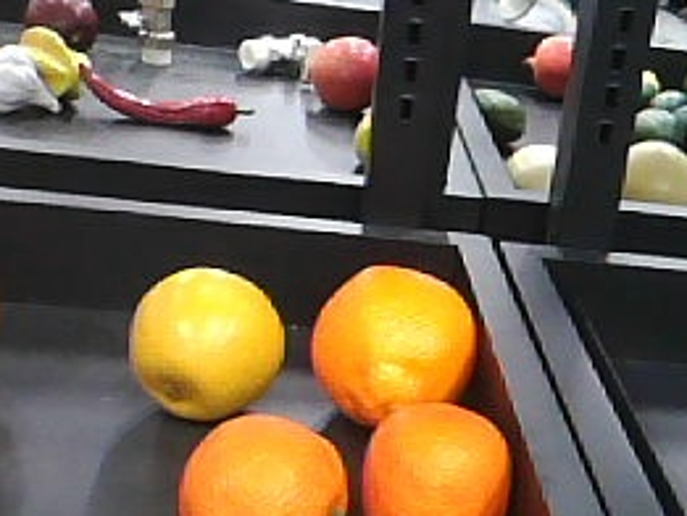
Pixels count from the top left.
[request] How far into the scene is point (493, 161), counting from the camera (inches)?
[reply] 41.0 in.
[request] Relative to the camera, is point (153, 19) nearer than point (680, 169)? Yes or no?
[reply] No.
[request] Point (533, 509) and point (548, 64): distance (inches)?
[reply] 41.2 in.
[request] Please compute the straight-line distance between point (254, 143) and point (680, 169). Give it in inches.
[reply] 15.8 in.
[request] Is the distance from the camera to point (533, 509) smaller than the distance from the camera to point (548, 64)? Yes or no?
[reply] Yes.
